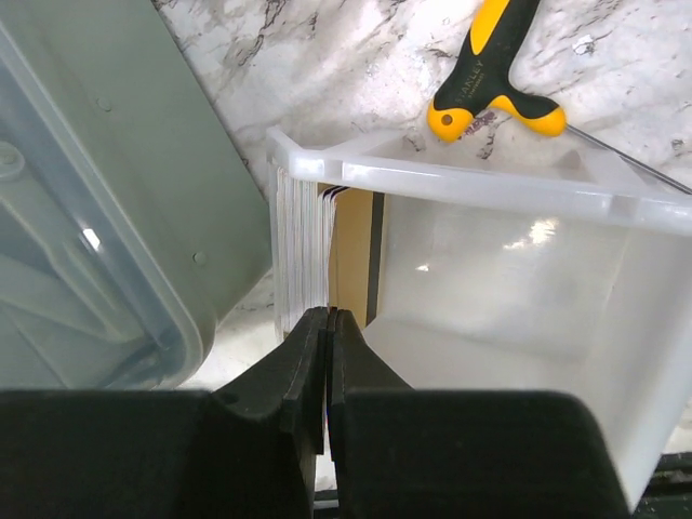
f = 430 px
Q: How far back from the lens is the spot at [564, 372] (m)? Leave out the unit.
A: 0.222
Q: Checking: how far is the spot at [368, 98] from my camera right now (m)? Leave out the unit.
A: 0.211
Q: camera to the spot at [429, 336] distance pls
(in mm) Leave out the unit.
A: 244
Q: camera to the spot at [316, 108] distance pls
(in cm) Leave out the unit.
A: 22.3
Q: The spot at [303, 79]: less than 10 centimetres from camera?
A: no
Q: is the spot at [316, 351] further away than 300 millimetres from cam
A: no
